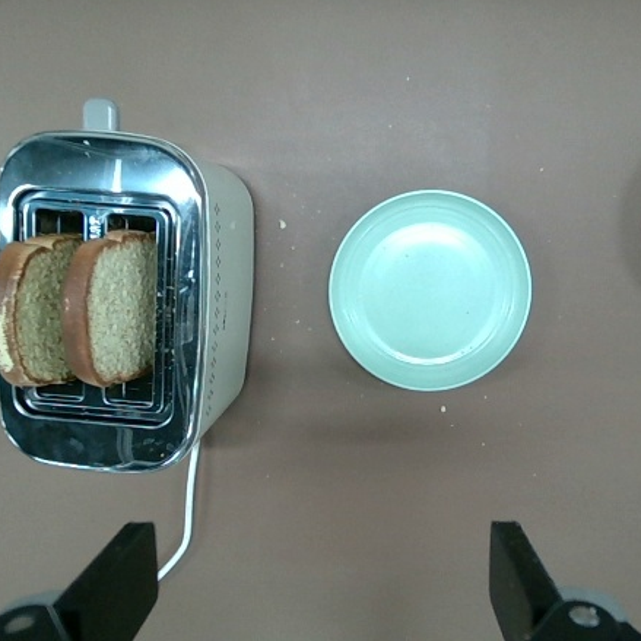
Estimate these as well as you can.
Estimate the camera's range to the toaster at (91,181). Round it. That's 39 cm.
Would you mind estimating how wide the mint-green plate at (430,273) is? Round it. About 20 cm across.
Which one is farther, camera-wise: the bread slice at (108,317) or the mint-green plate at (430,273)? the mint-green plate
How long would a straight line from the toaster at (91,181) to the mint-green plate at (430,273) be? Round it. Close to 32 cm.
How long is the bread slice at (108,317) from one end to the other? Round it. I'd guess 10 cm.
